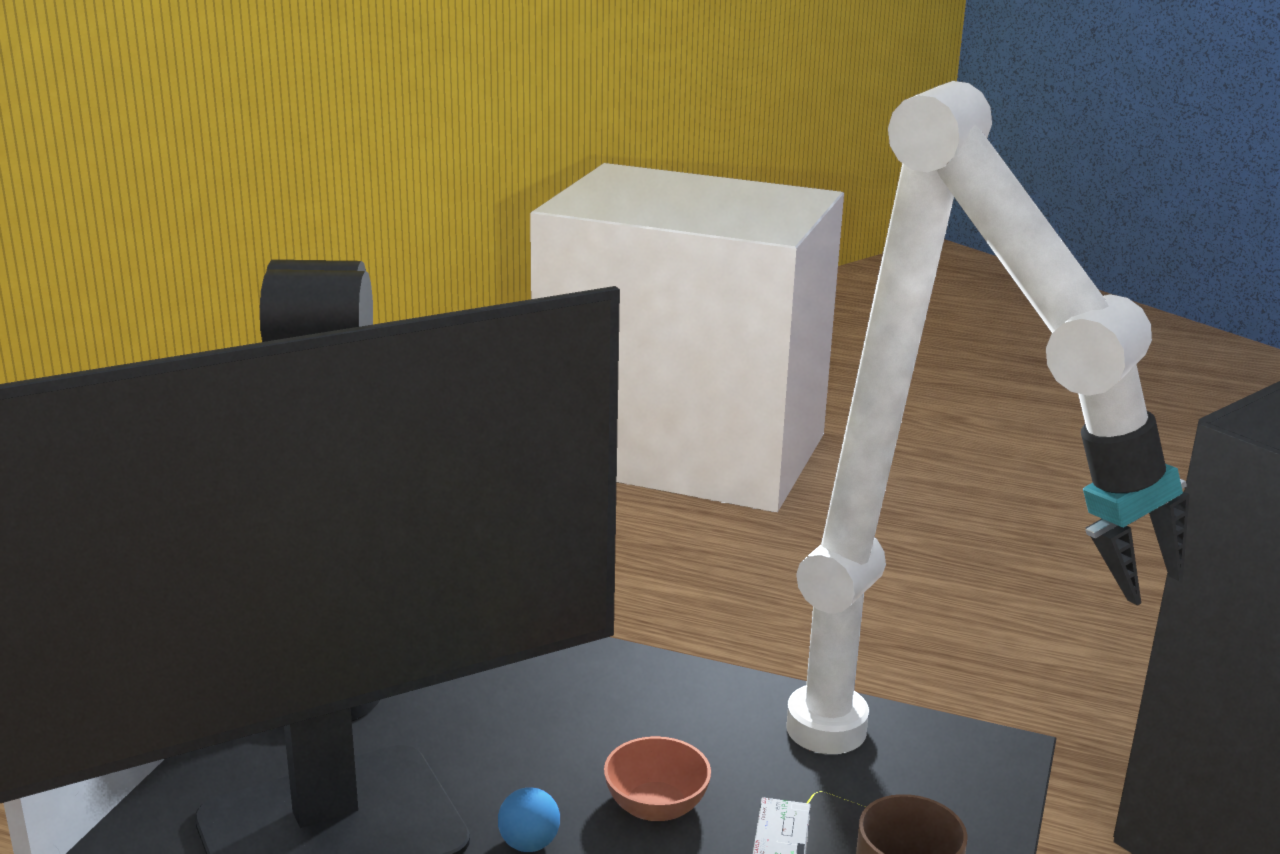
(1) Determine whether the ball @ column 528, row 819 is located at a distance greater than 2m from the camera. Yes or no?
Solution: No
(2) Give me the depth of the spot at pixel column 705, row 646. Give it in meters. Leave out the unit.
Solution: 3.01
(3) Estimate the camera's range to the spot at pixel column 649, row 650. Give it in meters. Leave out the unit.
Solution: 1.63
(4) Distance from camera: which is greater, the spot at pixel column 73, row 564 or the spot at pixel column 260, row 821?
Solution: spot at pixel column 260, row 821
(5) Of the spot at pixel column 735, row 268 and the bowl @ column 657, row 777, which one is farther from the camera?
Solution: spot at pixel column 735, row 268
